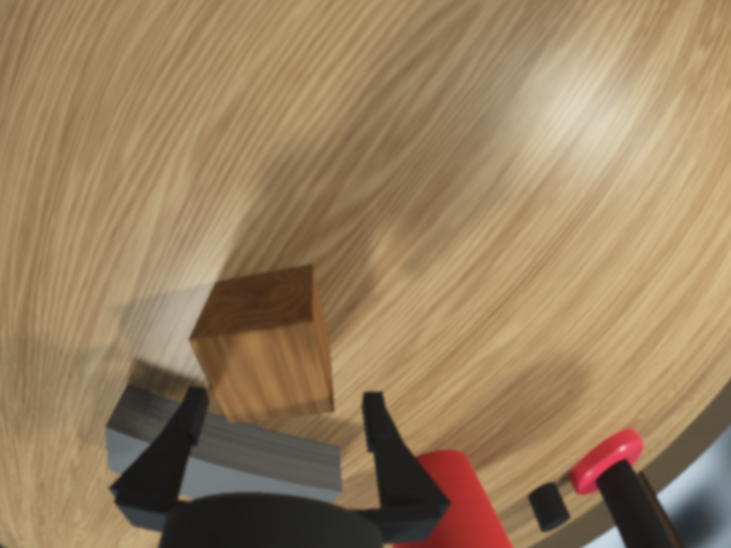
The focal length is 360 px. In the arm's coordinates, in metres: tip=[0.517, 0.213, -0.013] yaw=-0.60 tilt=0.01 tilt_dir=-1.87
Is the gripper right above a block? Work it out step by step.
Block: pixel (226, 452)
Spot straight below the gripper: (284, 396)
Offset right in the picture ~ -0.038 m
Offset up in the picture ~ -0.071 m
Picture right, in the arm's axes = (cos(yaw), sin(yaw)) = (cos(-0.60), sin(-0.60)) = (0.825, -0.565)
Picture up, in the arm's axes = (-sin(yaw), cos(yaw)) = (0.565, 0.825)
Move = offset right * picture right + offset up * picture up = -0.038 * (0.825, -0.565) + (-0.071) * (0.565, 0.825) = (-0.071, -0.037) m
Target = tip + move = (0.517, 0.213) + (-0.071, -0.037) = (0.446, 0.176) m
Length of the move = sqrt((-0.071)**2 + (-0.037)**2) = 0.080 m
Lined up (within 0.02 m)? 0.080 >= 0.02, so no
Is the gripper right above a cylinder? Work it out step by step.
Cylinder: pixel (548, 507)
Spot straight below the gripper: (284, 396)
Offset right in the picture ~ 0.242 m
Offset up in the picture ~ -0.203 m
Picture right, in the arm's axes = (cos(yaw), sin(yaw)) = (cos(-0.60), sin(-0.60)) = (0.825, -0.565)
Picture up, in the arm's axes = (-sin(yaw), cos(yaw)) = (0.565, 0.825)
Move = offset right * picture right + offset up * picture up = 0.242 * (0.825, -0.565) + (-0.203) * (0.565, 0.825) = (0.085, -0.304) m
Target = tip + move = (0.517, 0.213) + (0.085, -0.304) = (0.602, -0.091) m
Length of the move = sqrt(0.085**2 + (-0.304)**2) = 0.316 m
Lined up (within 0.02 m)? 0.316 >= 0.02, so no
